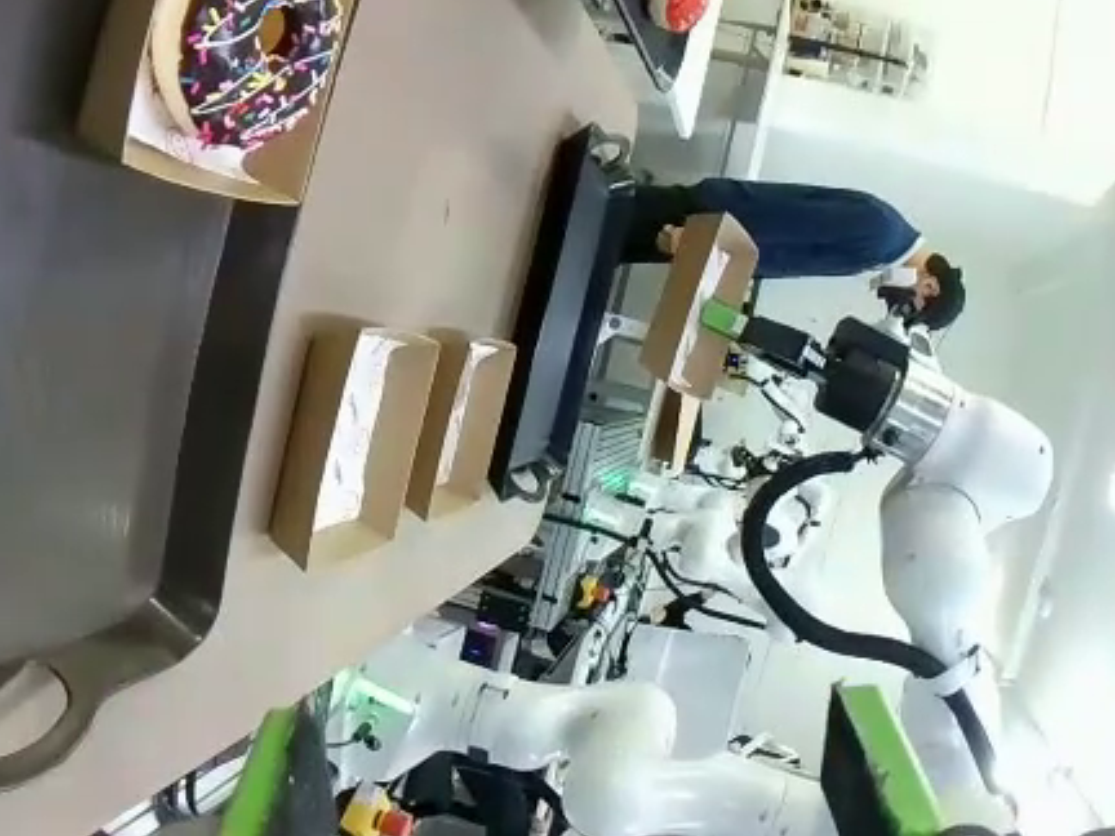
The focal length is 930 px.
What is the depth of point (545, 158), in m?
0.889
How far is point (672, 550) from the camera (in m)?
3.010
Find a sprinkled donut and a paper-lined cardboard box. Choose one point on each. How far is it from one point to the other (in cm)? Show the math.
Sprinkled donut: pixel (233, 83), depth ~ 31.5 cm
Paper-lined cardboard box: pixel (713, 261), depth ~ 75.4 cm
Gap in the image plane ~ 23.0 cm
Depth gap = 75.4 - 31.5 = 43.9 cm
Straight-line distance = sqrt(gap in the image plane**2 + depth gap**2) = sqrt(23.0**2 + 43.9**2) = 49.6 cm
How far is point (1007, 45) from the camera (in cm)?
415.9
